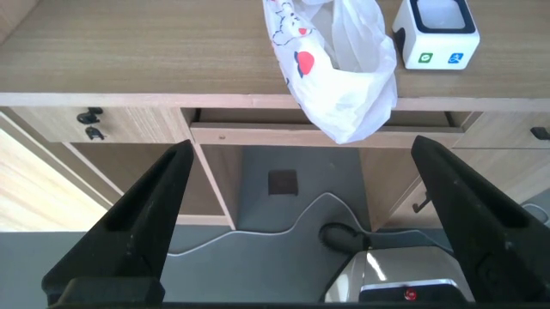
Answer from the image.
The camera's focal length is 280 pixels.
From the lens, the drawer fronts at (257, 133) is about 557mm away.
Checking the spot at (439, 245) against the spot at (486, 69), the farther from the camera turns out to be the spot at (439, 245).
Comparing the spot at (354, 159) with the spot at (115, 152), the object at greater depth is the spot at (354, 159).
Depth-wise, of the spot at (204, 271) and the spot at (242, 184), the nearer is the spot at (204, 271).
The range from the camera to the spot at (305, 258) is 1041mm.
